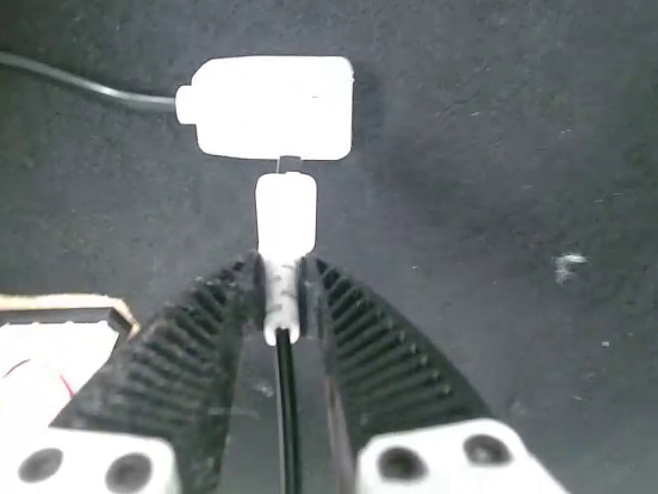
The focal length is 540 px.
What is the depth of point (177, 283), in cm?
21.9
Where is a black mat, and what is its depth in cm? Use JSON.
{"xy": [533, 65], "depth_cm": 17.5}
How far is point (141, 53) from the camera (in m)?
0.178
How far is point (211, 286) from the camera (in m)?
0.117
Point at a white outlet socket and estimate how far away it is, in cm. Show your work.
Position in the image: (273, 107)
Opposite edges: (175, 107), (352, 107)
Apparent size = 352 − 175 = 177 px
Real size ≈ 5.8 cm
Distance = focal length × real size / apparent size = 540 × 5.8 / 177 = 17.7 cm
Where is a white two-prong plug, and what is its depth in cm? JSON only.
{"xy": [285, 215], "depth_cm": 12.9}
